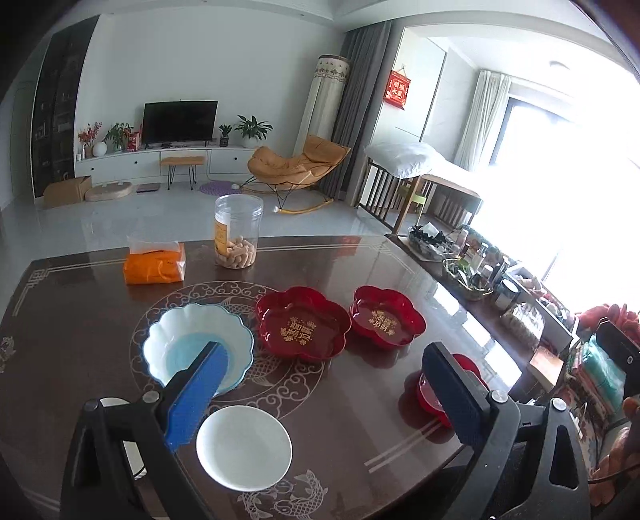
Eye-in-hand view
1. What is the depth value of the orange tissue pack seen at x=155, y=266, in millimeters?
439 mm
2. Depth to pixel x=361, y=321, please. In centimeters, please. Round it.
52 cm
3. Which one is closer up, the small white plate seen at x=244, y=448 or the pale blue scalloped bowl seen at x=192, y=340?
the small white plate
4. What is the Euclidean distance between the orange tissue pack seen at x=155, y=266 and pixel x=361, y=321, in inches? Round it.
18 in
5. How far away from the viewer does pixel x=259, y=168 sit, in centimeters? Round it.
194 cm
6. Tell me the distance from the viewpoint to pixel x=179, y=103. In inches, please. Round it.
72 in
